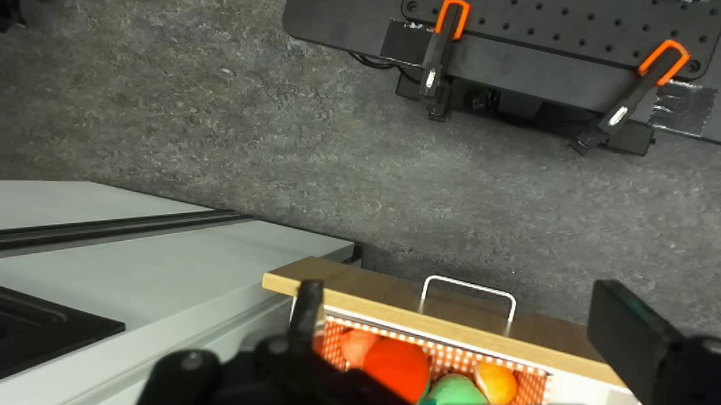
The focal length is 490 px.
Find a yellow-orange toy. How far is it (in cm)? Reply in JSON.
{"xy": [497, 383], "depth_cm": 56.7}
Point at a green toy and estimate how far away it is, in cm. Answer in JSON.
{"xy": [456, 393], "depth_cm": 57.3}
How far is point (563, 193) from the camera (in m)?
1.271
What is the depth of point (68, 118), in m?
1.659
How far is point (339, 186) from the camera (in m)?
1.435
